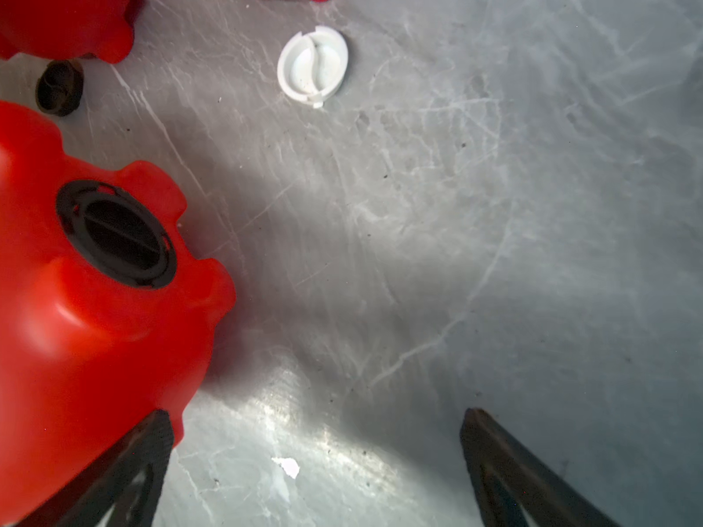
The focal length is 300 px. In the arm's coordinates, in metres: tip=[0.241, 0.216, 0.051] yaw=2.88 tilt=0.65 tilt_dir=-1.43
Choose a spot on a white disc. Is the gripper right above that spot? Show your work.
White disc: at (313, 64)
Where the gripper would land: (343, 389)
Offset right in the image ≈ -0.013 m
Offset up in the image ≈ 0.146 m
Image right, in the arm's axes = (cos(yaw), sin(yaw)) = (cos(2.88), sin(2.88)) = (-0.966, 0.259)
Image up, in the arm's axes = (-sin(yaw), cos(yaw)) = (-0.259, -0.966)
Move = offset right × image right + offset up × image up = -0.013 × (-0.966, 0.259) + 0.146 × (-0.259, -0.966) = (-0.025, -0.144) m
New position = tip + move = (0.241, 0.216) + (-0.025, -0.144) = (0.216, 0.072) m
Length of the move = √((-0.025)² + (-0.144)²) = 0.146 m
Lined up (within 0.02 m)? 0.146 ≥ 0.02, so no
